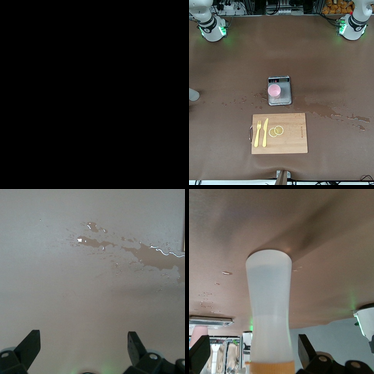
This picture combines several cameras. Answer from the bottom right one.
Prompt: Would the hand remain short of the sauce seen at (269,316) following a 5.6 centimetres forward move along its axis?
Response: No

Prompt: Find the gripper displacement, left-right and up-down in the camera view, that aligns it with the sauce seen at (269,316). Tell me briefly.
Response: Roughly 1.7 centimetres right and 1.5 centimetres up.

